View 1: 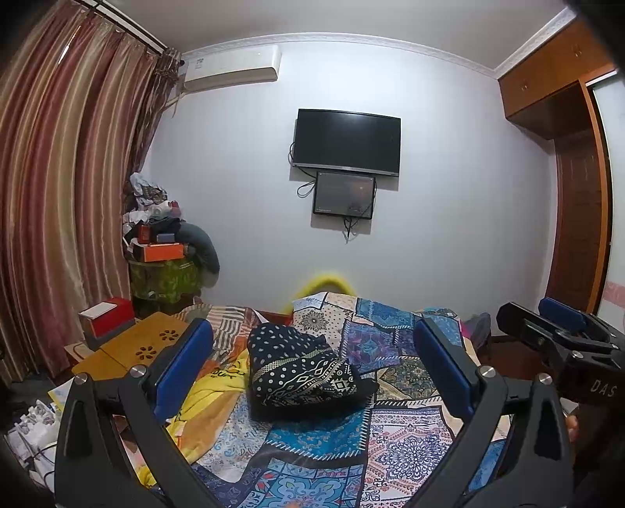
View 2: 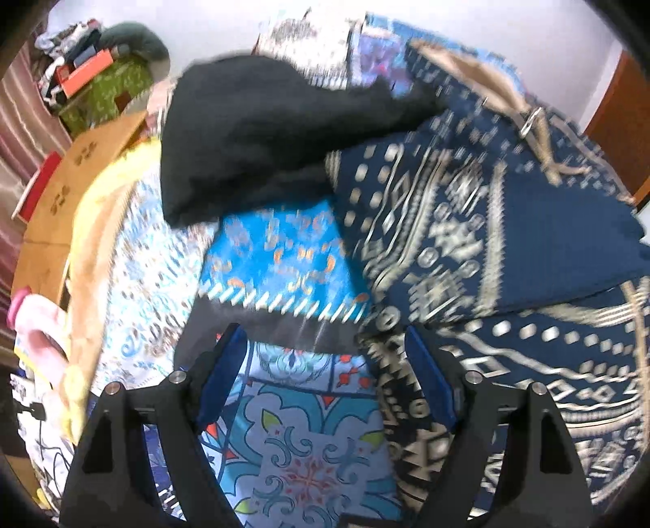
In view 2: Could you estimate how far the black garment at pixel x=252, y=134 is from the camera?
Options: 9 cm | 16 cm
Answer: 16 cm
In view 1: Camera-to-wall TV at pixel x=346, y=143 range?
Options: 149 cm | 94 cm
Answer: 149 cm
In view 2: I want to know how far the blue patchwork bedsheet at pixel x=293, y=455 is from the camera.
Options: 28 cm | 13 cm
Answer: 13 cm
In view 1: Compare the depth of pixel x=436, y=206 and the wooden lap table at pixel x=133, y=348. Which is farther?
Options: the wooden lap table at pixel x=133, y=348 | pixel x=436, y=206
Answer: pixel x=436, y=206
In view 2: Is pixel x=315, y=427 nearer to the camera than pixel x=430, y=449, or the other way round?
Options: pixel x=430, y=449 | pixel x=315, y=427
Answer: pixel x=430, y=449
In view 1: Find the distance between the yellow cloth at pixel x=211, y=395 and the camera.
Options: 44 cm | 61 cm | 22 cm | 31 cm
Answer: 44 cm
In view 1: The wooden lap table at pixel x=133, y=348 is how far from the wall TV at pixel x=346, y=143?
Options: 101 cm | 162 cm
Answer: 162 cm
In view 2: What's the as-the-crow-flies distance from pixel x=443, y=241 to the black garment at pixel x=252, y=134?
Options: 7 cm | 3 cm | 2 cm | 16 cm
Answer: 16 cm
